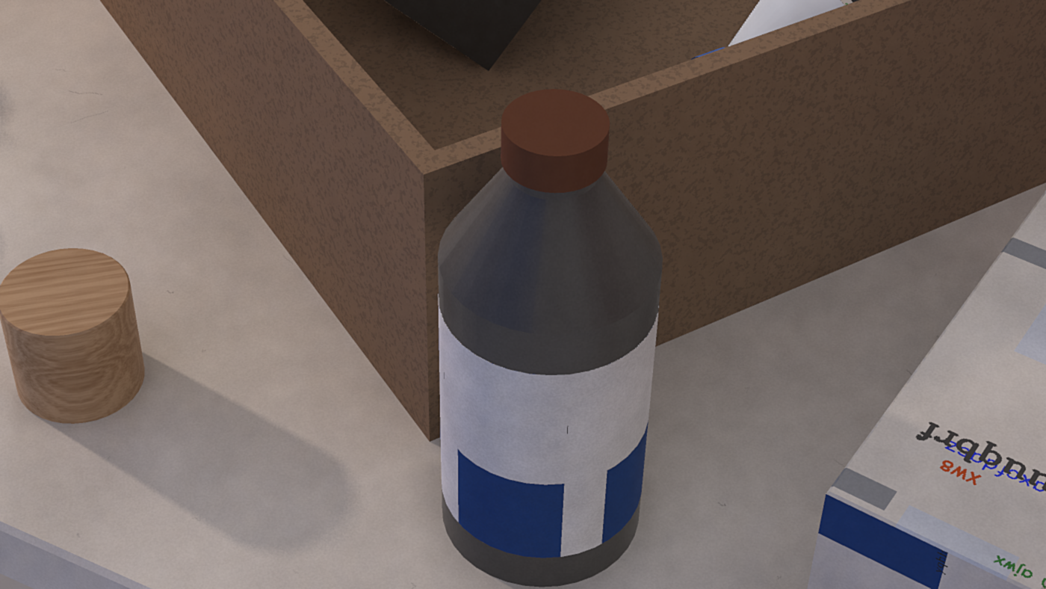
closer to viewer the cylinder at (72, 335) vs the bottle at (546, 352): the bottle
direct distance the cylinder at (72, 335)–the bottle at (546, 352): 18.2 cm
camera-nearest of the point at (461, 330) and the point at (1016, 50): the point at (461, 330)
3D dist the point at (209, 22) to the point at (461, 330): 22.2 cm
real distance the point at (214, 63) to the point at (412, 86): 10.3 cm
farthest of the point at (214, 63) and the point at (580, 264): the point at (214, 63)
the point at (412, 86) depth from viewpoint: 79.7 cm
